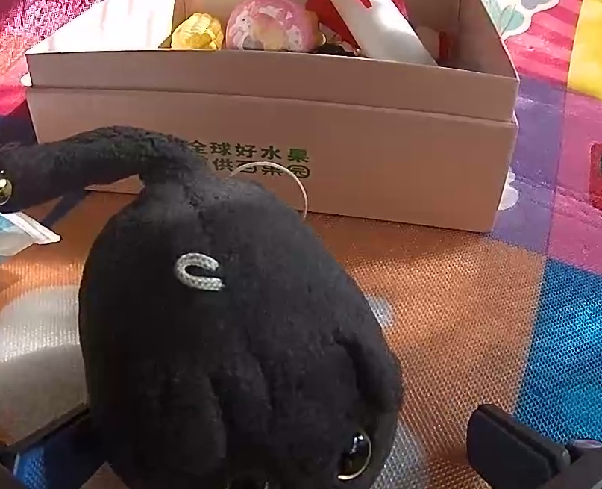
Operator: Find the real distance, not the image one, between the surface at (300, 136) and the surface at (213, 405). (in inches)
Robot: Looks like 5.4 inches.
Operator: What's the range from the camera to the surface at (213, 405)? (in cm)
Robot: 8.7 centimeters from the camera.
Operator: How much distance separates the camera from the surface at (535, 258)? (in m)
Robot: The depth is 0.211 meters.
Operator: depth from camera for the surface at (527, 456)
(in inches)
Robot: Around 3.9 inches.
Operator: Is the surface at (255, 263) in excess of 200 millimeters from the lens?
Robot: nope
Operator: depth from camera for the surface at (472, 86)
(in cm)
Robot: Estimated at 18.5 centimeters.
